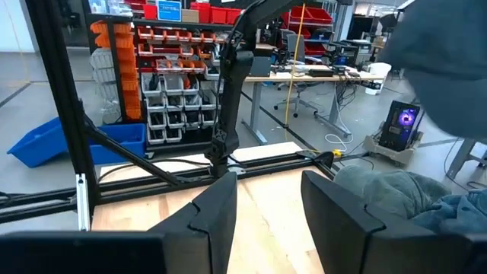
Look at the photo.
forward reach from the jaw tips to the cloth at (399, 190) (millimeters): 275
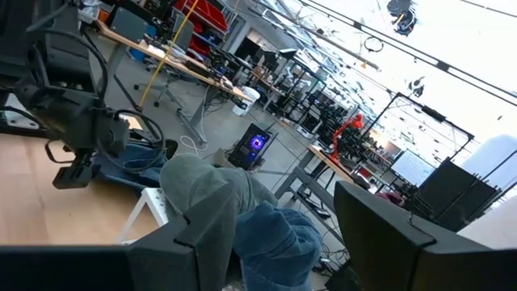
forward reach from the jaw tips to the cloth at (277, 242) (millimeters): 174
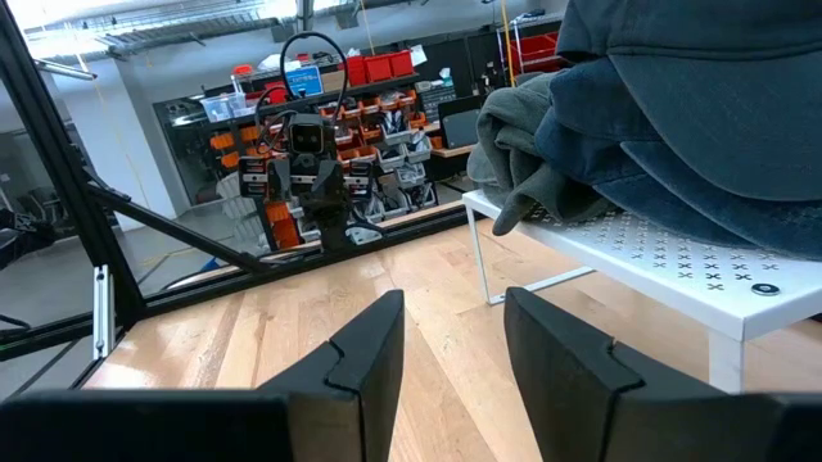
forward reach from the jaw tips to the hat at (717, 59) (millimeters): 153
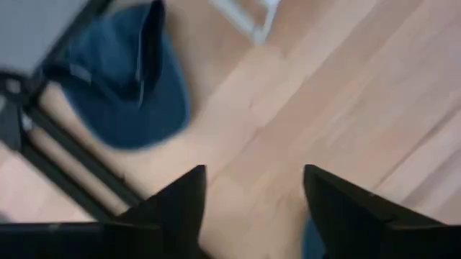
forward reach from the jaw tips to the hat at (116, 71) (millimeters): 247
